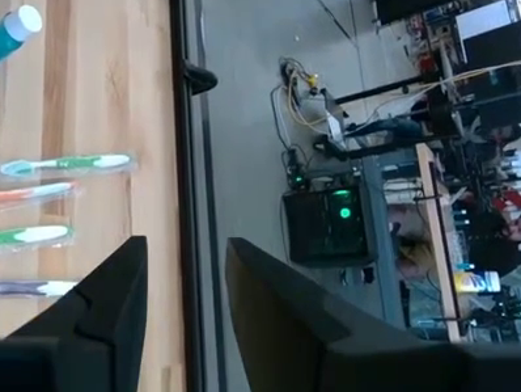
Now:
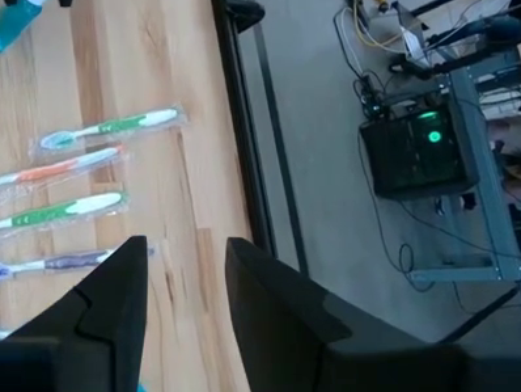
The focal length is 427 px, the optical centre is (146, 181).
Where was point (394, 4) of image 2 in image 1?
[322, 90]
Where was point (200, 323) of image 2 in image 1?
hidden
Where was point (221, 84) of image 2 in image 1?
[172, 139]
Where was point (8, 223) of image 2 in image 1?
out of view
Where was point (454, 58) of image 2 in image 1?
[367, 146]
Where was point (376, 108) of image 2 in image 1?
[299, 179]
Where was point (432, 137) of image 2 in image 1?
[343, 212]
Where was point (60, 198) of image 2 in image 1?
[10, 224]
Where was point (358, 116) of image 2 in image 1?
[282, 184]
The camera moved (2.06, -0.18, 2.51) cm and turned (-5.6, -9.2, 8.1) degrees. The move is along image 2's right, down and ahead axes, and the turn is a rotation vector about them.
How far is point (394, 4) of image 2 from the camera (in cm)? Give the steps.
Same point in image 1: (322, 90)
Lens distortion: small
With the camera's turn undone = (322, 90) rotated by (5.6, 9.2, -8.1) degrees = (396, 3)
Disparity in x = 396 - 394 = 2 px, too small to triangulate
Depth: about 336.3 cm
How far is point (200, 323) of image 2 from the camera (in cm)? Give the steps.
Same point in image 1: hidden, so can't triangulate
Depth: about 45.7 cm
